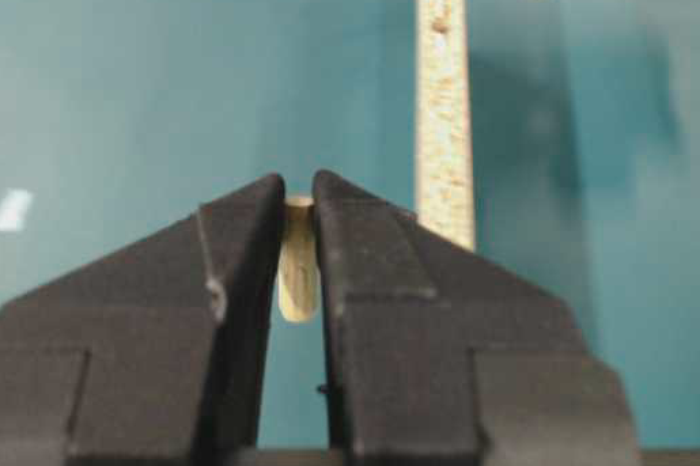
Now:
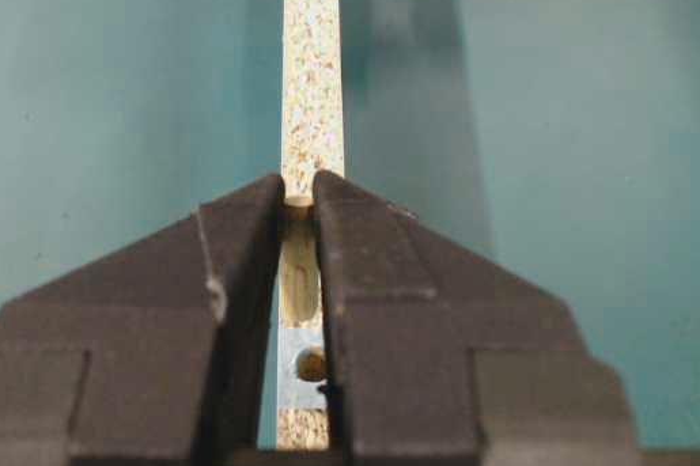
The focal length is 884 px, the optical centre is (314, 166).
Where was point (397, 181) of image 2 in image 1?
[525, 273]
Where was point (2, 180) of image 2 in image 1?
hidden
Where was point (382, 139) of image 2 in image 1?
[512, 230]
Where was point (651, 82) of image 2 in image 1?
out of view
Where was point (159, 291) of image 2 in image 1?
on the gripper
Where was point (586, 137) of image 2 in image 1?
out of view
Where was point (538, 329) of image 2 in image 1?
on the gripper
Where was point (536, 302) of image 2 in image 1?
on the gripper
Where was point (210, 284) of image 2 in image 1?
on the gripper
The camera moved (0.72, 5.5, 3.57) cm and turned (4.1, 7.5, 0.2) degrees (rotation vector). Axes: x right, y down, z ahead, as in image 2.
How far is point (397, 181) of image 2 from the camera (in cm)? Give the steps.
Same point in image 1: (525, 273)
Lens distortion: small
With the camera's turn undone = (525, 273) rotated by (-4.1, -7.5, -0.2) degrees = (408, 334)
Shift in y = 334 - 181 = 153 px
Pixels from centre = 334 - 166 = 168 px
Depth = (focal length * move down - pixels from centre * move ahead) / shift = (884 * 5.5 - 168 * 3.57) / 153 = (4862 - 599.76) / 153 = 4262.24 / 153 = 27.9 cm
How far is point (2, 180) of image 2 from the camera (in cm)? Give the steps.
Same point in image 1: hidden, so can't triangulate
Depth ≈ 28.6 cm
